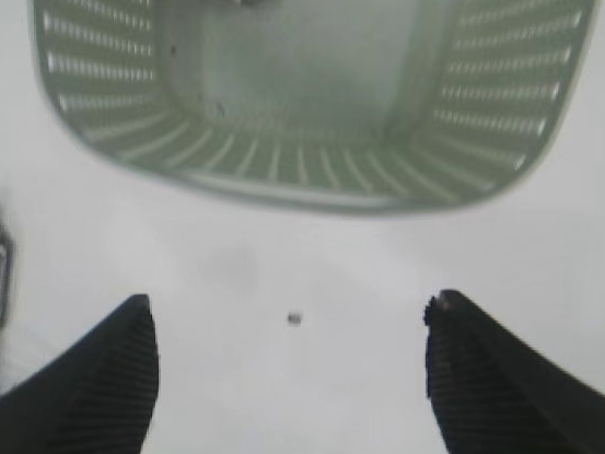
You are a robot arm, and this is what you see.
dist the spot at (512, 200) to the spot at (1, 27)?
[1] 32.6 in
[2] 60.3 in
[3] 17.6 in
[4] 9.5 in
4
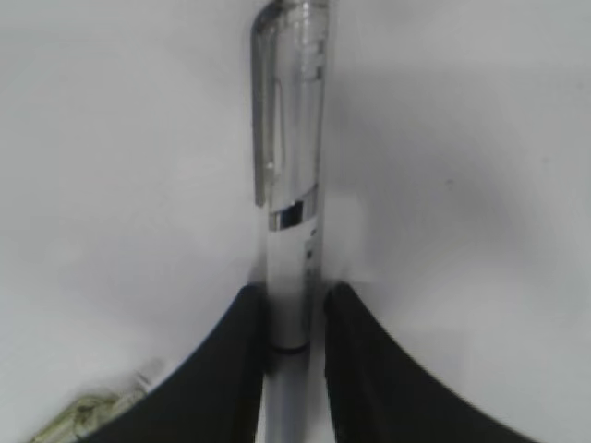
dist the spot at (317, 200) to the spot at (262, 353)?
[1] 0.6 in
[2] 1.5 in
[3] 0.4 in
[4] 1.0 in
2
